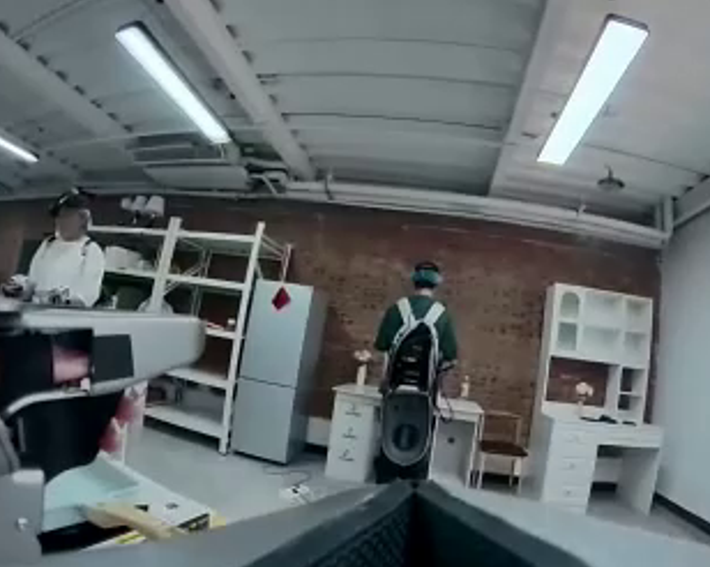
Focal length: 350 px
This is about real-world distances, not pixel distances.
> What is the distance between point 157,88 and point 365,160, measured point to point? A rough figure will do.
2.0 metres
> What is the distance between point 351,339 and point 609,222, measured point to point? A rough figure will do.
2.7 metres
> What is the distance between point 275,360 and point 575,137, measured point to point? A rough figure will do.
2.7 metres
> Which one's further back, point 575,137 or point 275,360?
point 275,360
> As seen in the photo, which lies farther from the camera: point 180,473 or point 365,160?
point 365,160
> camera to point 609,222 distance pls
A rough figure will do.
2.6 metres
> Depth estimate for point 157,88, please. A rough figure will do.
2.7 metres
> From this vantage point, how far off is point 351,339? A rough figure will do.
3.4 metres
